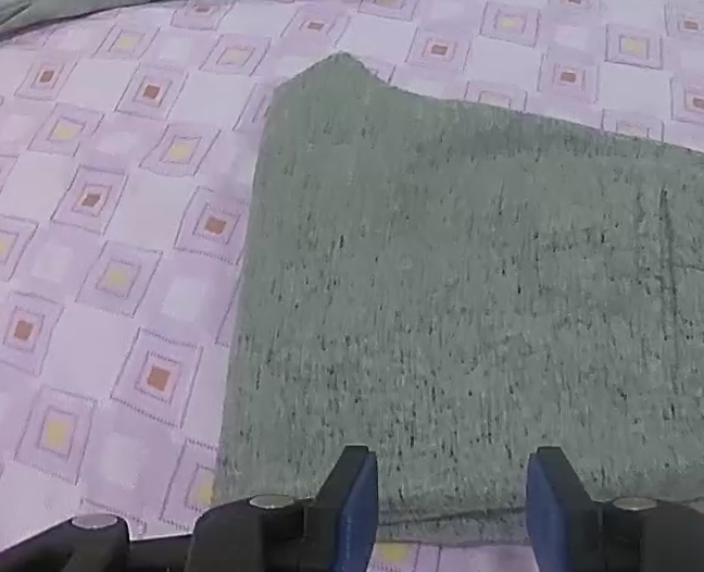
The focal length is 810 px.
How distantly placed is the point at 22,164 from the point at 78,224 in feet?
0.205

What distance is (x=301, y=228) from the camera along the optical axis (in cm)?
32.9

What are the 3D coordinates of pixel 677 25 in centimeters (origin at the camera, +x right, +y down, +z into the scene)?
(20.0, -16.4, 46.1)

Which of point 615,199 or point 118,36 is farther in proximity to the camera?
point 118,36

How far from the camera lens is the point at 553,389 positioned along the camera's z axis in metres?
0.278

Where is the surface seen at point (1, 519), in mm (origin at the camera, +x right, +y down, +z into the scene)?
(-147, 95, 306)

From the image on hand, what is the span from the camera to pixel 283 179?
343 millimetres

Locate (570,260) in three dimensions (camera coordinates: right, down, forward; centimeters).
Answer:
(8.5, -1.0, 30.9)

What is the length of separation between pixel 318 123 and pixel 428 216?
71 millimetres

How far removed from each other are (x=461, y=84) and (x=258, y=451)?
24.5cm

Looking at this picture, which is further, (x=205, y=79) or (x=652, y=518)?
(x=205, y=79)

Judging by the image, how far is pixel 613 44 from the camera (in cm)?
45.2

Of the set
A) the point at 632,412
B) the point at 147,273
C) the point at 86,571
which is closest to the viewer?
the point at 86,571

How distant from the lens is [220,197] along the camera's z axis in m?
0.393

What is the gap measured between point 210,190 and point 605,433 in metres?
0.226

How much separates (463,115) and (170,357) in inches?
6.55

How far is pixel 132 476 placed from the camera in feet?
1.032

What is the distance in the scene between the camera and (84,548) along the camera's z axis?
0.301 feet

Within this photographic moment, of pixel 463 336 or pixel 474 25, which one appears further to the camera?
pixel 474 25

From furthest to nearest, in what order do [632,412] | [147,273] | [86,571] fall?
[147,273] → [632,412] → [86,571]

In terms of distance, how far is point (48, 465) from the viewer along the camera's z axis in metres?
0.321

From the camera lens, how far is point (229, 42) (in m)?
0.464

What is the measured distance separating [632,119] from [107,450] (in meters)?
0.312
